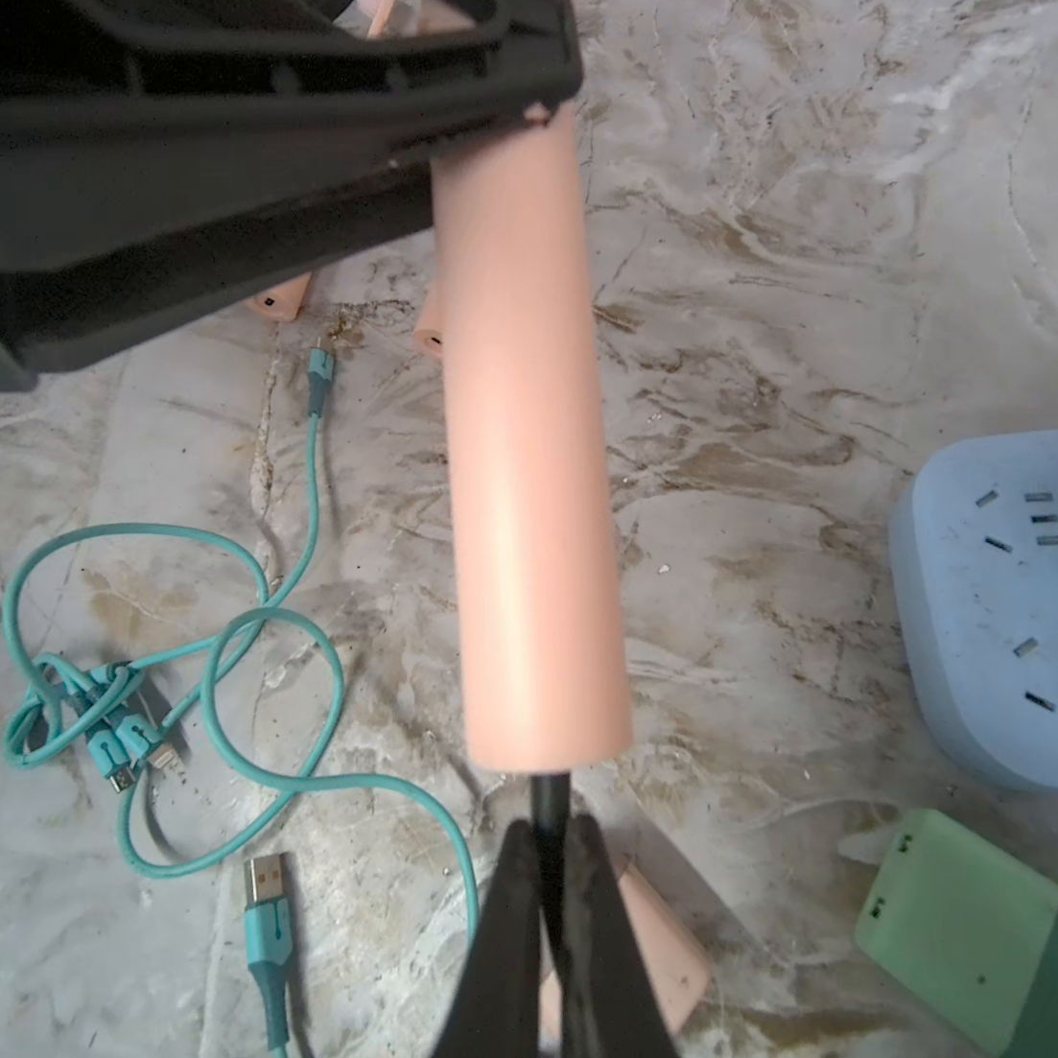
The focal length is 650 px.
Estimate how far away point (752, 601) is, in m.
0.225
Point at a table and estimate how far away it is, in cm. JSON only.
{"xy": [843, 165], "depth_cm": 29.0}
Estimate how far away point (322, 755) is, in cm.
23.0
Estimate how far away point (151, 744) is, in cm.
23.1
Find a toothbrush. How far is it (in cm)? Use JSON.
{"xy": [522, 472], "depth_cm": 9.3}
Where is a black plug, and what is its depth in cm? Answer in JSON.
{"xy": [546, 798], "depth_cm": 9.2}
